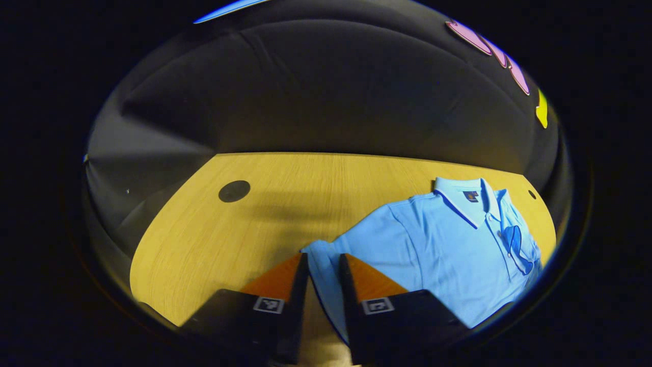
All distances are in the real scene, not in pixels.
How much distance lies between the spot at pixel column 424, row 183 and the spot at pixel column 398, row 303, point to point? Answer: 23.4 cm
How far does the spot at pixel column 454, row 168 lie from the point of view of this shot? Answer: 27.9 cm
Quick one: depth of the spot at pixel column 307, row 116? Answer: 22.8 cm
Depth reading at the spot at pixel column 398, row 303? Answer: 5.5 cm
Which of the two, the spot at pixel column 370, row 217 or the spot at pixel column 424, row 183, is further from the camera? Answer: the spot at pixel column 424, row 183
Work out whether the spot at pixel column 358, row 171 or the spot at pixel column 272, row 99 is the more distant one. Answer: the spot at pixel column 358, row 171
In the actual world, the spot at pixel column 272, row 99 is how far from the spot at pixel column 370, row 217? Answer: 22.5 cm
